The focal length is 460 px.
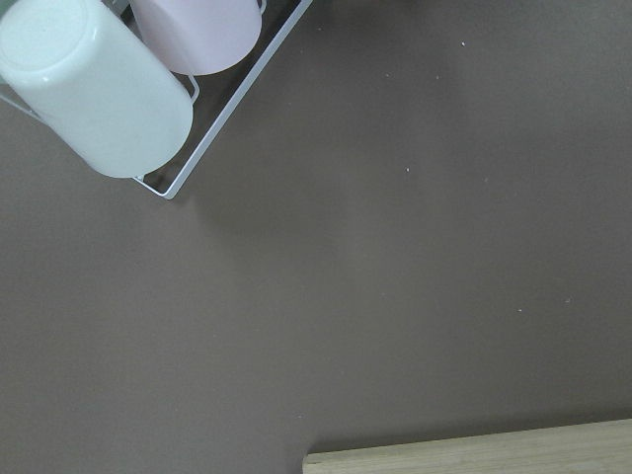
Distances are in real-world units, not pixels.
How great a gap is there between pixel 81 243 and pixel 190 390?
0.14 metres

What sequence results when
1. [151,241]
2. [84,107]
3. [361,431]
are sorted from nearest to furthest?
[84,107], [361,431], [151,241]

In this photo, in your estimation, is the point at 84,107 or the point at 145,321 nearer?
the point at 84,107

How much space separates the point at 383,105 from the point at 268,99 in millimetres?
92

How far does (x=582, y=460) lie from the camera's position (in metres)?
0.31

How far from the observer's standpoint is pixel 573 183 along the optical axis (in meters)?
0.35

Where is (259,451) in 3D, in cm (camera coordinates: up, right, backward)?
(-15.7, -4.2, -34.1)

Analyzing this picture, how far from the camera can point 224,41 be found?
26.4 cm

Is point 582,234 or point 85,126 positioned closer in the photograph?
point 85,126

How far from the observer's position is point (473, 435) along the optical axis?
333mm

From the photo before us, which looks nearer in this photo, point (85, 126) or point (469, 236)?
point (85, 126)

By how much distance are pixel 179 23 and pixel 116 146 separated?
0.07 m

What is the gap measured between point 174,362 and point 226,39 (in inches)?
9.20

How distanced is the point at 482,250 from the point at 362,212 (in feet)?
0.31

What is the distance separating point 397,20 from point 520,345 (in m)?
0.27

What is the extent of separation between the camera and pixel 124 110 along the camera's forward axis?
23.4 cm

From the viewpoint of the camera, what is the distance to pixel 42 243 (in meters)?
0.36

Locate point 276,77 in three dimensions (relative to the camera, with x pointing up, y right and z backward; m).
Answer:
(0.130, -0.032, -0.368)

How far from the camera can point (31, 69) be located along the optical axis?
0.668 feet

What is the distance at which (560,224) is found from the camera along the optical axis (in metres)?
0.34

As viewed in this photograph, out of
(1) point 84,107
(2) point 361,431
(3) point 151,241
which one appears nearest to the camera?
(1) point 84,107

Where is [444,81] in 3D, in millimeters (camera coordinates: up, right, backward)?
(124, 101, -361)

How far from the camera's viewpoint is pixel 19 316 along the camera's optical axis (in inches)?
14.18
